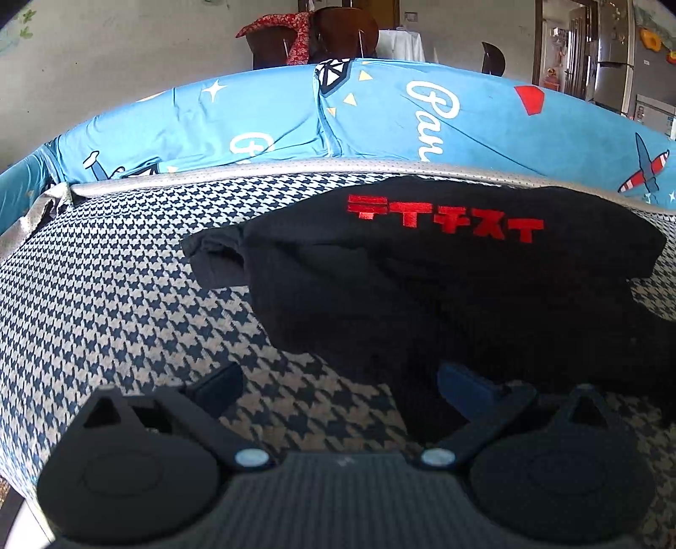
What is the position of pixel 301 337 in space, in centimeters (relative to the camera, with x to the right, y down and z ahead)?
(-3.1, 3.2, 21.7)

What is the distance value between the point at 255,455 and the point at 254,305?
170mm

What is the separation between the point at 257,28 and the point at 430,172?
1510 mm

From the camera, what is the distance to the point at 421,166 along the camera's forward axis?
435 mm

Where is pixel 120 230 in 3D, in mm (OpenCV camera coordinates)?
(-334, -90, 374)

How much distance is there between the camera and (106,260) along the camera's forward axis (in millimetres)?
327

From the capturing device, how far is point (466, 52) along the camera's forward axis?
7.294ft

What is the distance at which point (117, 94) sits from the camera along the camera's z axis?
34.65 inches

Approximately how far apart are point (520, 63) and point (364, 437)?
4371mm

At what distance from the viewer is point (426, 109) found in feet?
1.356

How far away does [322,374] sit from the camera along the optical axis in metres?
0.212

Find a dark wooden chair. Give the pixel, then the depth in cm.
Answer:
[338,33], 112.0 cm

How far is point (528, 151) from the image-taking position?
416 mm

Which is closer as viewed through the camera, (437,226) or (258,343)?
(258,343)

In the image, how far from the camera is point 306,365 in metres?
0.219

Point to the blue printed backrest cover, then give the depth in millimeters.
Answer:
(253, 123), 447 millimeters

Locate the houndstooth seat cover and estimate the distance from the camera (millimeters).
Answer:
(105, 295), 278 millimeters

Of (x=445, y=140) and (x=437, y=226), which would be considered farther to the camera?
(x=445, y=140)

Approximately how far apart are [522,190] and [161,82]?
1.575m

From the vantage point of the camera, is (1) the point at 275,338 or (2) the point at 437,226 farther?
(2) the point at 437,226

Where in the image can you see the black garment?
(422,295)
